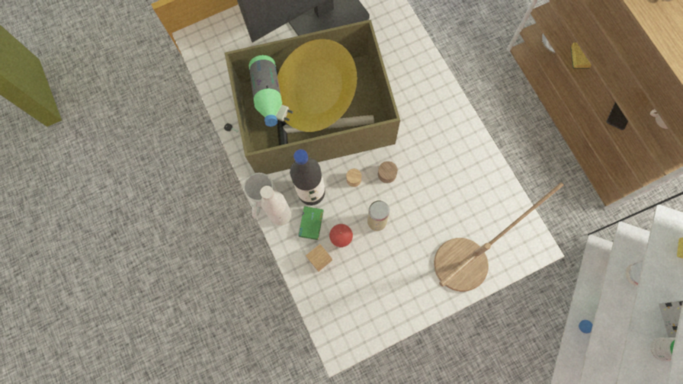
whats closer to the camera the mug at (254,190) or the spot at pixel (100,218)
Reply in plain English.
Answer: Should be the mug at (254,190).
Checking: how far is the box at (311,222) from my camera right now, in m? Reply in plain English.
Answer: Looks like 1.40 metres.
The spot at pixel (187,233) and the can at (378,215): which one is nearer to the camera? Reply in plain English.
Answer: Closer: the can at (378,215)
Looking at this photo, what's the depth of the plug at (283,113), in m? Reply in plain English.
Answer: 1.37 metres from the camera.
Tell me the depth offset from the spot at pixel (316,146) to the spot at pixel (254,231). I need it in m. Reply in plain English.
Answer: By about 0.92 metres.
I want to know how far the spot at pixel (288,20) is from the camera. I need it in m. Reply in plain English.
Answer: 1.49 metres or so.
